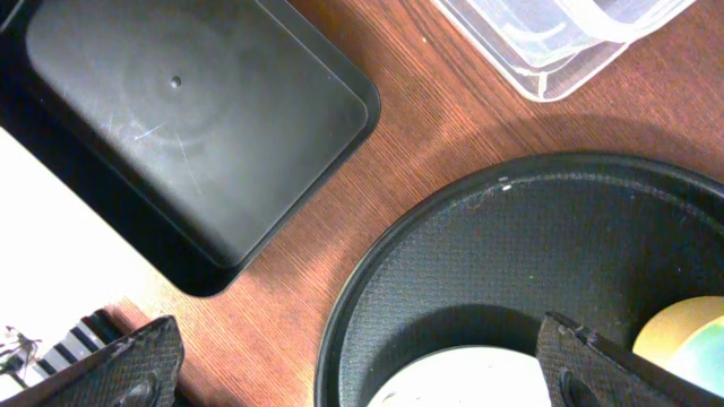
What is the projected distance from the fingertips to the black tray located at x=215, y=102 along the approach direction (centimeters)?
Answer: 20.4
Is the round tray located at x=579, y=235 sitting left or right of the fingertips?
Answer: right
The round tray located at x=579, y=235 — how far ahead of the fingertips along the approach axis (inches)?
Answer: 6.1
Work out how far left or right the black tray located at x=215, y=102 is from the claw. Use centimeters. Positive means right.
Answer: -10.9
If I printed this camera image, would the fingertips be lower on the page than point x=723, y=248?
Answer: yes
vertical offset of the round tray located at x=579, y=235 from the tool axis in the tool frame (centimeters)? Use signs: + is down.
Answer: 6.4
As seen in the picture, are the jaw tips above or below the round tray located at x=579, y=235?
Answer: below
